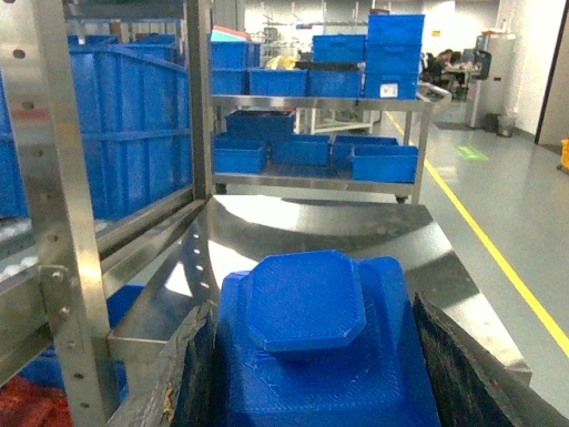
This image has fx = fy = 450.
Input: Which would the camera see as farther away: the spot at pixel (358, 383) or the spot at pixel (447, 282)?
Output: The spot at pixel (447, 282) is deeper.
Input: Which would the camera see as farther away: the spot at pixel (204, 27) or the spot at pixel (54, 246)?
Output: The spot at pixel (204, 27) is deeper.
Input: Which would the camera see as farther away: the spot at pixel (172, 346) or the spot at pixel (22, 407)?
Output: The spot at pixel (22, 407) is deeper.
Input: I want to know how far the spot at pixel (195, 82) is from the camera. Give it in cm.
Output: The spot at pixel (195, 82) sits about 106.2 cm away.
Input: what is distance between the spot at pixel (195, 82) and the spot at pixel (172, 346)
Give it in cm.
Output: 105.8 cm
